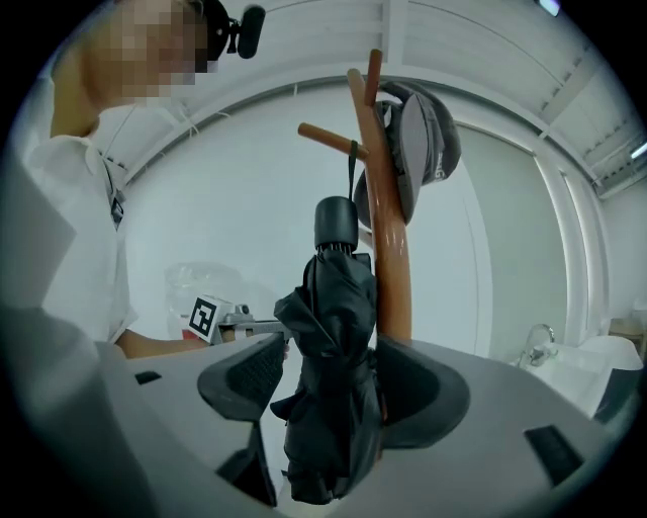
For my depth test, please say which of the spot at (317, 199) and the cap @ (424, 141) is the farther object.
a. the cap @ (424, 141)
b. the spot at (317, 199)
b
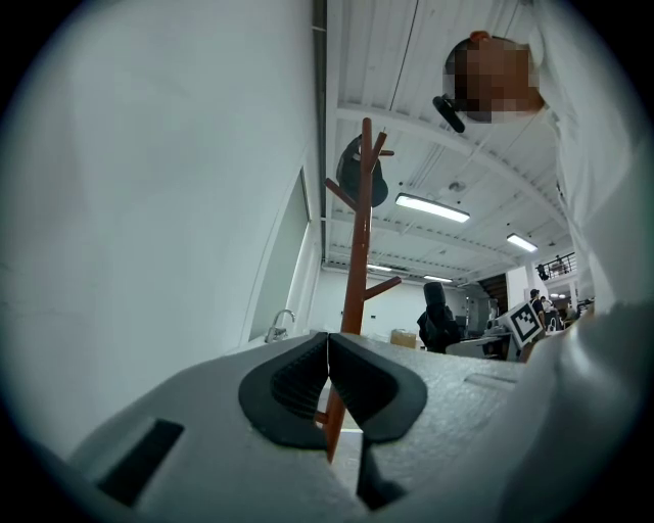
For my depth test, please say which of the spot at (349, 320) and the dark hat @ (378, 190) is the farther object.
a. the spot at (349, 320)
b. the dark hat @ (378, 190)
b
